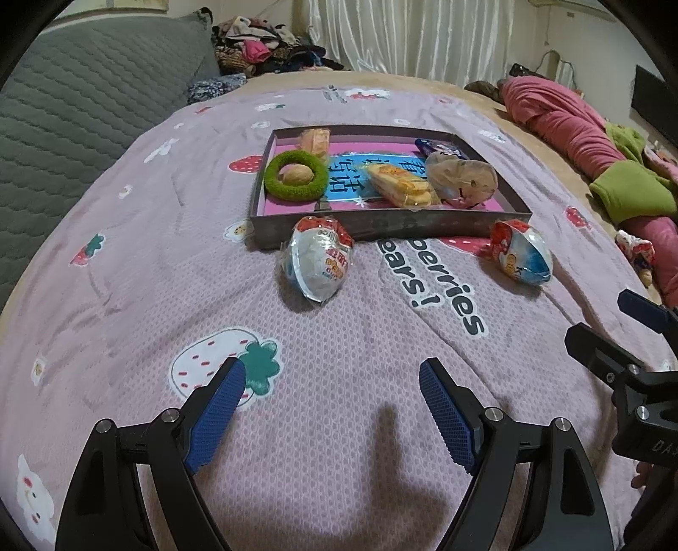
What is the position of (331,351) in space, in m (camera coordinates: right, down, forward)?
(-0.002, 0.039, 0.165)

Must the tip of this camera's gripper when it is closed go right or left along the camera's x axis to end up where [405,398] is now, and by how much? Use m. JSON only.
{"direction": "right", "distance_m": 0.042}

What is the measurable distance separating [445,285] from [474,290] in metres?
0.03

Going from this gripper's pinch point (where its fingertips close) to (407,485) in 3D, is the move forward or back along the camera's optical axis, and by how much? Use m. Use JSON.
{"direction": "back", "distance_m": 0.021}

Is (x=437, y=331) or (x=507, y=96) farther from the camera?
(x=507, y=96)

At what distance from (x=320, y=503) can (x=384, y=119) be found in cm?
56.2

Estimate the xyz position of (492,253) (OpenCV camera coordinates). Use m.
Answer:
(0.144, -0.034, 0.209)

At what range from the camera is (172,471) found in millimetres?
47

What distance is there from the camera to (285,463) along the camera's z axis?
0.12 metres

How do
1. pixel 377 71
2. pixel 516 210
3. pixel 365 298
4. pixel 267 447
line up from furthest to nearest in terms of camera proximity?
pixel 377 71, pixel 516 210, pixel 365 298, pixel 267 447

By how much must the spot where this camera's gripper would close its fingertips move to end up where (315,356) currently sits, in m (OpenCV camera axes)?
(-0.013, 0.007, 0.032)

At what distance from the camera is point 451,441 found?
0.08m

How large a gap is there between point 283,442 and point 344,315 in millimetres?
96

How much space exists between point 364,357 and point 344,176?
0.23 m

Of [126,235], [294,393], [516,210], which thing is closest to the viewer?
[294,393]

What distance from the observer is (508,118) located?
674 mm

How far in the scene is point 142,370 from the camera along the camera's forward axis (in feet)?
0.48

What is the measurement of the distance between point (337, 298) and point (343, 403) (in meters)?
0.08

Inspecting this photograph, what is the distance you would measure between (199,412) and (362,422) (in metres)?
0.09

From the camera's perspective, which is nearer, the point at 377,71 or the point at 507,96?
the point at 507,96

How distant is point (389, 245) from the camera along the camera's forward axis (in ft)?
0.77

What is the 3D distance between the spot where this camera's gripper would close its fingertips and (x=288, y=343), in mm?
48

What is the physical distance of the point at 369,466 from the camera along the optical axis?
0.12m

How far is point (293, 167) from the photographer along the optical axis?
0.878 feet

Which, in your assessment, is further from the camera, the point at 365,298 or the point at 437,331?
the point at 365,298

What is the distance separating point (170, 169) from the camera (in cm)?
33.0

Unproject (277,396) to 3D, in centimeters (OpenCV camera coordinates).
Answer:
(-3.4, 6.3, 14.6)
